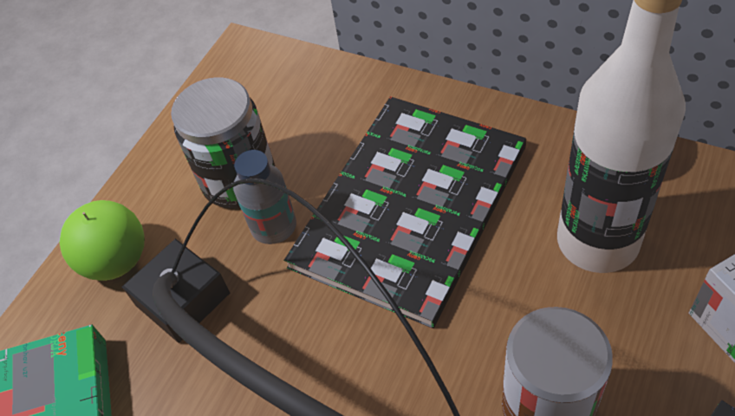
### Which is more close to camera, the can at (x=556, y=365) or the jar at (x=217, y=133)?
the can

### So how far away from us is the bottle at (x=263, y=200) in this picture?
71.5 centimeters

### How far is the bottle at (x=263, y=200) from the book at (x=409, y=208)?
14.2 centimeters

### What is the depth value of the spot at (x=174, y=328)?
50.5 centimeters

### Quick one: the book at (x=409, y=208) or the spot at (x=193, y=39), which is farther out from the camera?
the spot at (x=193, y=39)

